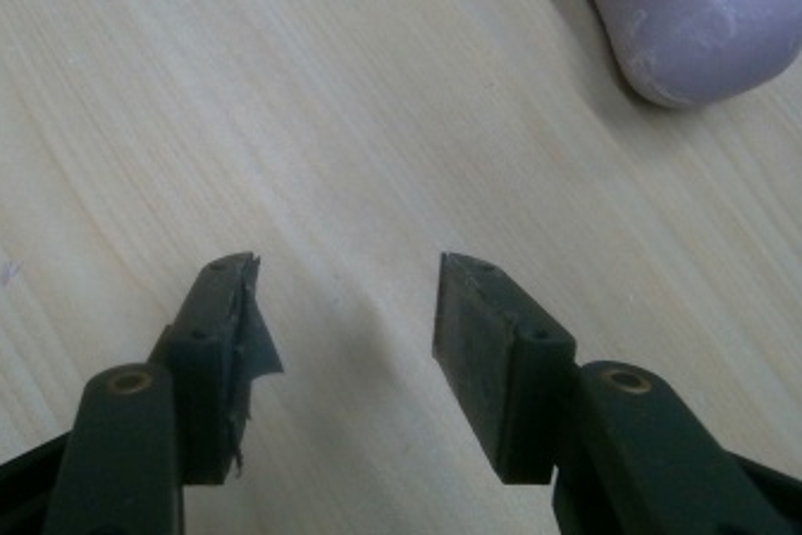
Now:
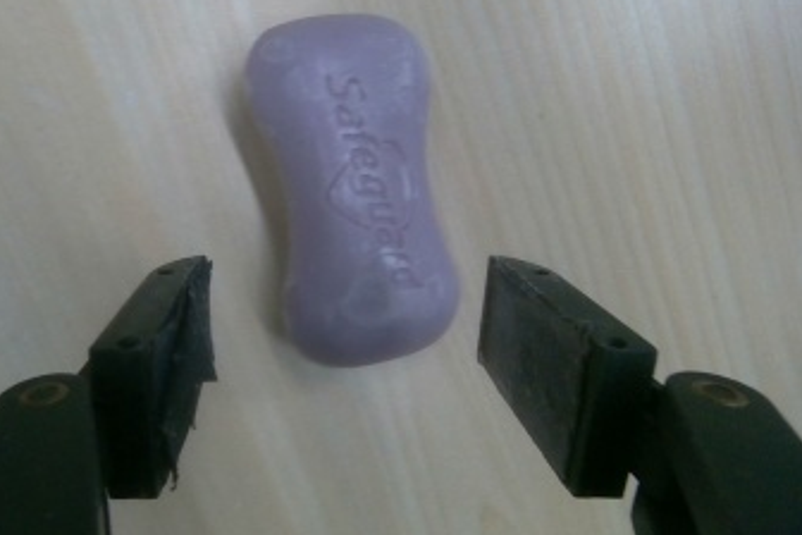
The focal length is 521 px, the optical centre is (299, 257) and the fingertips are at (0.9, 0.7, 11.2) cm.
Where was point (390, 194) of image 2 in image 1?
out of view
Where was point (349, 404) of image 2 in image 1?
[698, 176]
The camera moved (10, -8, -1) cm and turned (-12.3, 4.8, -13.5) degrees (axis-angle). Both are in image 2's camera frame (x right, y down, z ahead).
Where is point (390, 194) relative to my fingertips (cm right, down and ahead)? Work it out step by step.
Same point in image 1: out of view, so can't triangulate
Depth ≈ 13.7 cm
Right of the camera = (x − centre x) × depth / focal length = (390 − 299) × 13.7 / 521 = 2.4 cm
Down from the camera = (y − centre y) × depth / focal length = (194 − 257) × 13.7 / 521 = -1.7 cm
Offset = (right, down, depth) − fingertips = (2.4, -1.7, 13.7) − (0.9, 0.7, 11.2) = (1.5, -2.4, 2.5) cm
Is that point where the fingertips would close? no
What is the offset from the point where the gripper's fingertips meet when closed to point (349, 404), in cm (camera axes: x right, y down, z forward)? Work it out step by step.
Same point in image 1: (698, 176)
Lens distortion: small
With the camera's turn undone = (698, 176) rotated by (12.3, -4.8, 13.5) degrees = (666, 156)
Disparity in x = 666 − 349 = 317 px
Pixels from centre = 666 − 299 = 367 px
Depth = (focal length × move right − pixels from centre × move ahead) / disparity = (521 × 10 − 367 × (-1)) / 317 = (5210 − (-367)) / 317 = 5577 / 317 = 17.6 cm
Right of the camera = (x − centre x) × depth / focal length = (349 − 299) × 17.6 / 521 = 1.7 cm
Down from the camera = (y − centre y) × depth / focal length = (404 − 257) × 17.6 / 521 = 5.0 cm
Offset = (right, down, depth) − fingertips = (1.7, 5.0, 17.6) − (0.9, 0.7, 11.2) = (0.8, 4.3, 6.4) cm
Is that point where the fingertips would close? no
